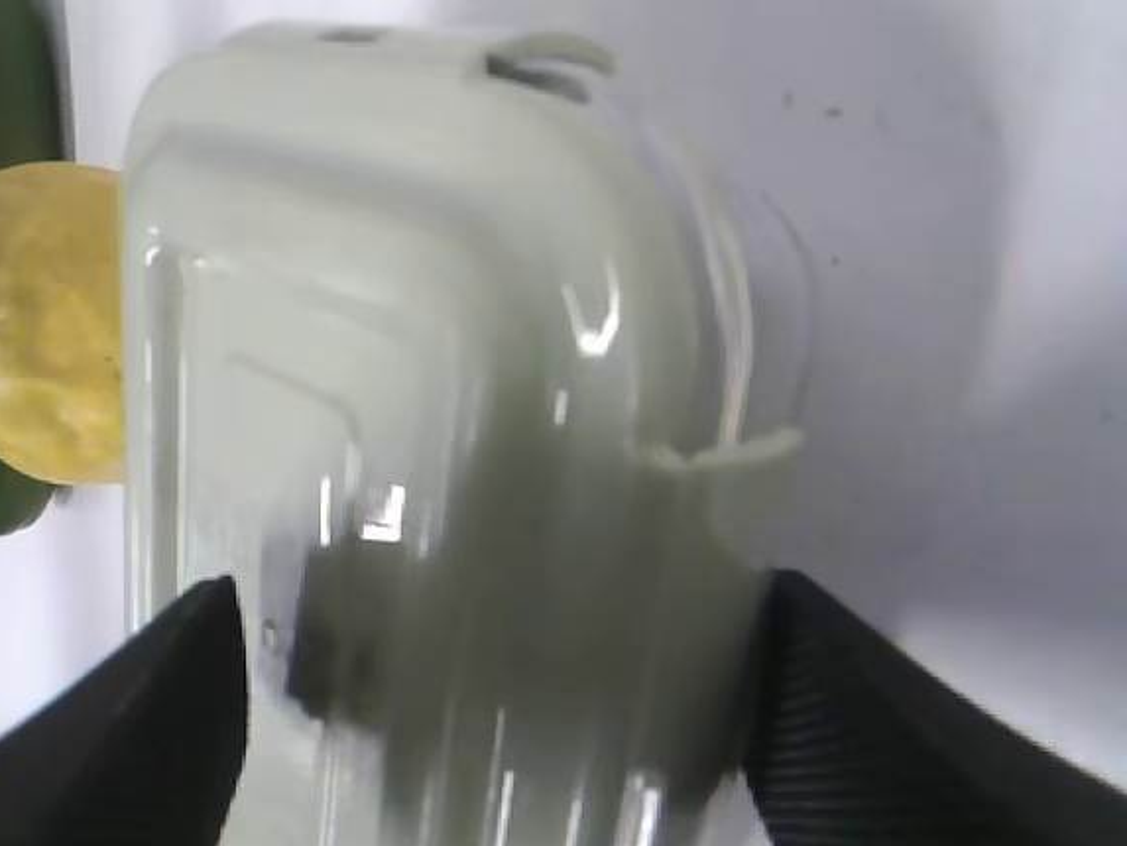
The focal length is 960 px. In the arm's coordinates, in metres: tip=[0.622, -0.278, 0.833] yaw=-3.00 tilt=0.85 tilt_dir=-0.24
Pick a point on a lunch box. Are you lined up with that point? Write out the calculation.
Lunch box: pixel (439, 376)
Going straight down, the gripper lands at: (492, 638)
Error right in the image ≈ 0.014 m (measured in the arm's xy plane; from this camera angle, the point appears left of the landing spot)
Error up in the image ≈ 0.034 m
Image right, in the arm's axes = (cos(yaw), sin(yaw)) = (cos(-3.00), sin(-3.00)) = (-0.990, -0.141)
Image up, in the arm's axes = (-sin(yaw), cos(yaw)) = (0.141, -0.990)
Move = error right · image right + error up · image up = 0.014 · (-0.990, -0.141) + 0.034 · (0.141, -0.990) = (-0.009, -0.036) m
Goal = tip + move = (0.622, -0.278) + (-0.009, -0.036) = (0.613, -0.314) m
Length of the move = √((-0.009)² + (-0.036)²) = 0.037 m
Lined up (within 0.02 m)? 0.037 ≥ 0.02, so no
